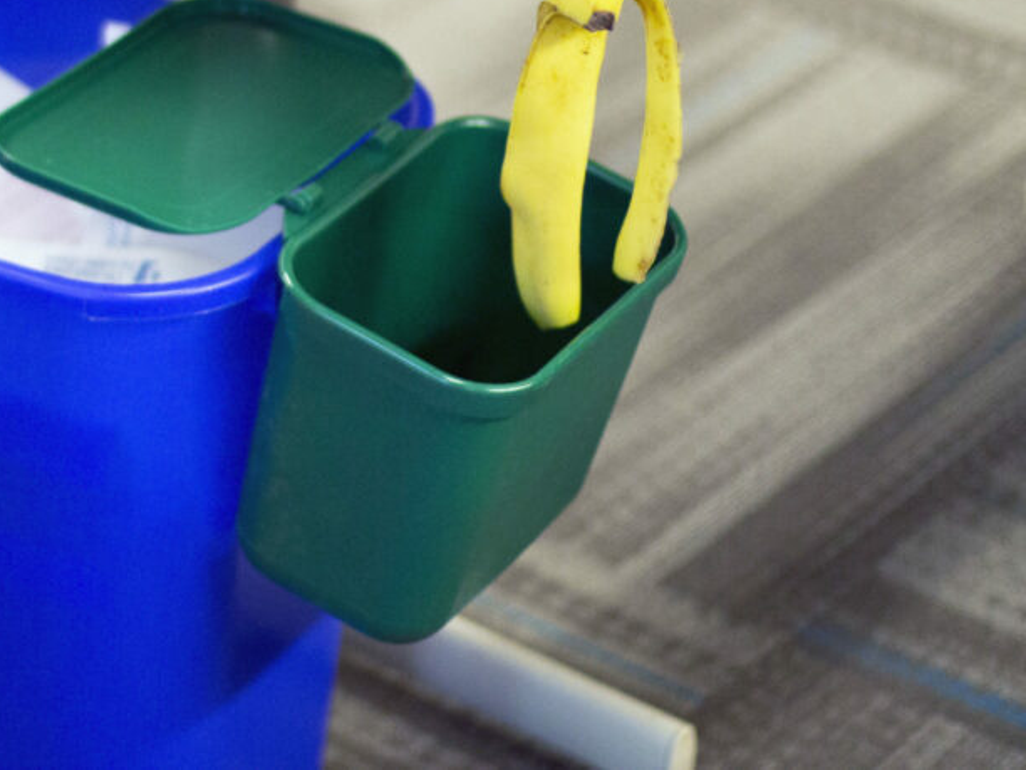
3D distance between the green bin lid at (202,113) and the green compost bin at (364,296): 0.11 meters
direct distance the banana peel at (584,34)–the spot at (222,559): 0.28 meters
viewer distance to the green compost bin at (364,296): 1.27 meters
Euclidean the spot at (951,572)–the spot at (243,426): 0.54 meters
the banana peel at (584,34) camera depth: 1.14 meters
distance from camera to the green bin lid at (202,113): 1.30 meters
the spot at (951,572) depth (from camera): 1.60 meters
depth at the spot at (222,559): 1.26 meters
